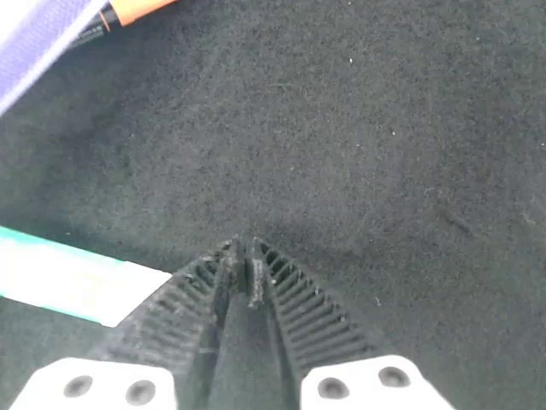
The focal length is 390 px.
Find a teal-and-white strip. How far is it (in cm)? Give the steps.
Pixel: (69, 278)
Endpoints: (68, 314), (85, 250)
Span in the image = √((85 − 68)² + (314 − 250)²) = 66 px
Physical span ≈ 2.2 cm
Depth = focal length × physical span ÷ span in the image = 390 × 2.2 ÷ 66 = 13.0 cm
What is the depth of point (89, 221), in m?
0.14
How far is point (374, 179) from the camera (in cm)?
14.8
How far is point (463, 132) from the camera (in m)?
0.15
